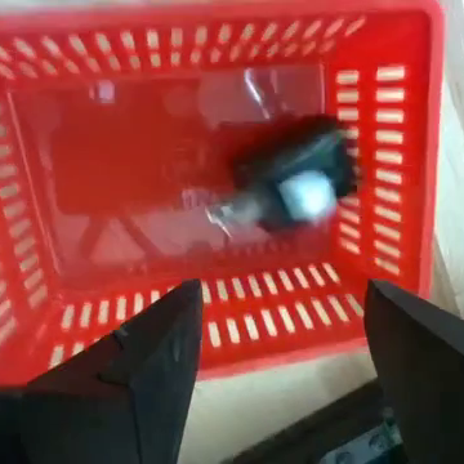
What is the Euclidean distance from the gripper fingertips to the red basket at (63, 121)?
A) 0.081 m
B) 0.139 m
B) 0.139 m
